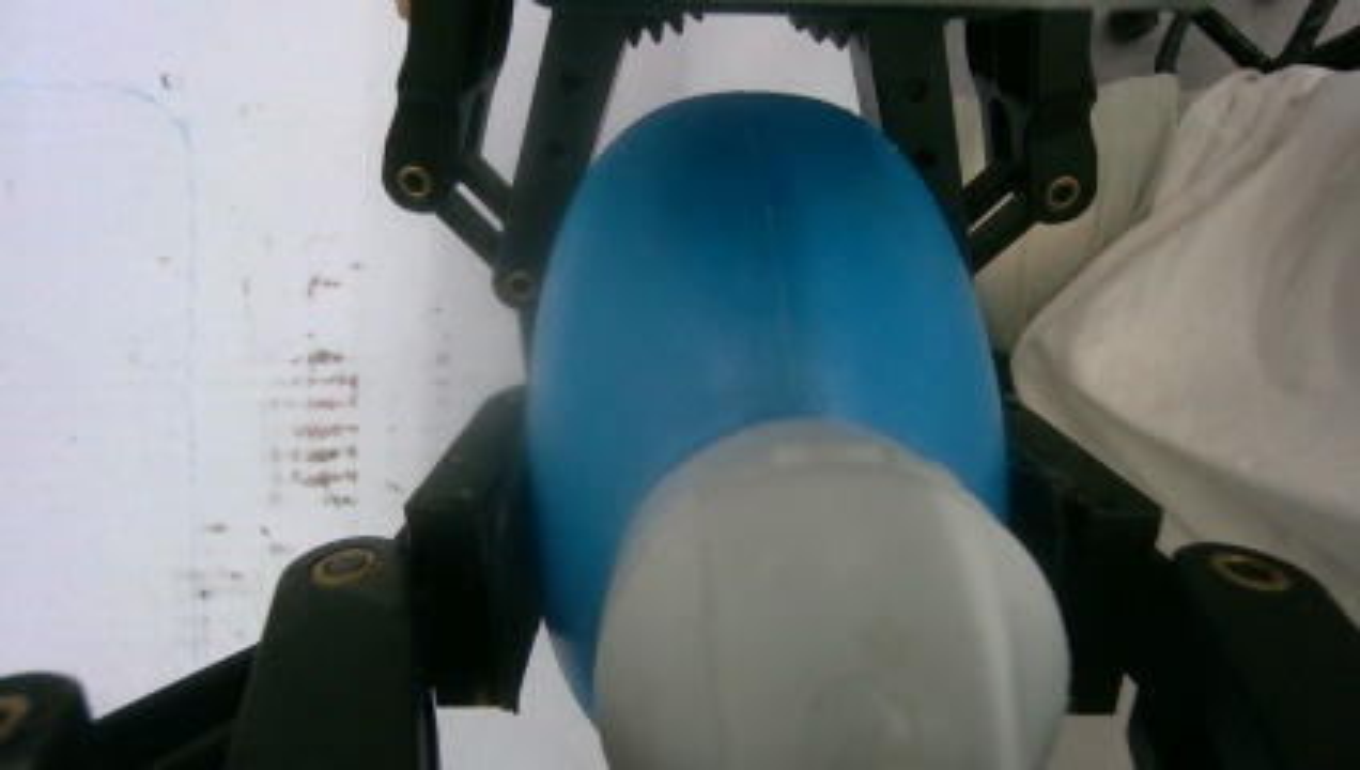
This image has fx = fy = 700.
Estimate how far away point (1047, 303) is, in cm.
43.0
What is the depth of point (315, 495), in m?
0.32
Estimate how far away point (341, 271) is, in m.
0.32
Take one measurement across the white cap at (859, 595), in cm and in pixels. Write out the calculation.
Actual span ≈ 3.4 cm
Opposite edges: (611, 595), (1050, 595)
Apparent span = 1050 - 611 = 439 px
